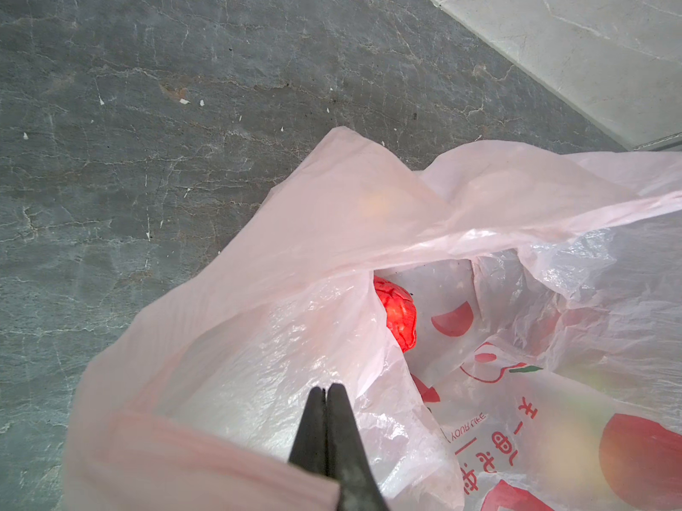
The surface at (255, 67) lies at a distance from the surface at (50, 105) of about 0.165 meters.
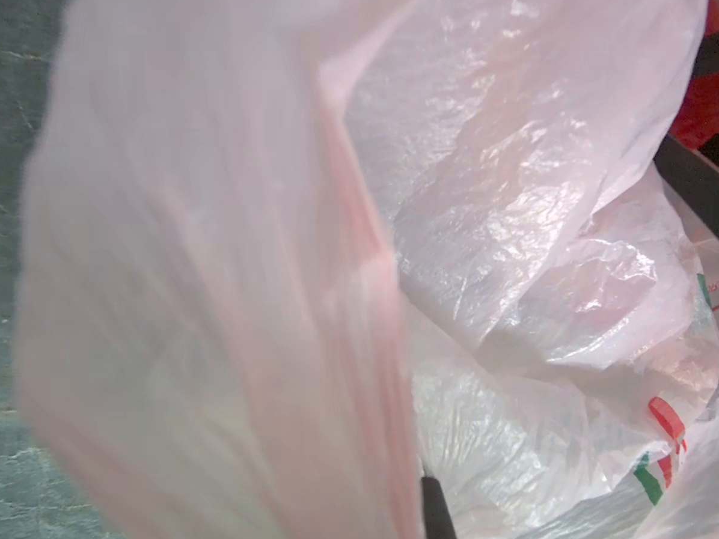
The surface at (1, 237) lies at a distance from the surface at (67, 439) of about 0.070 meters.
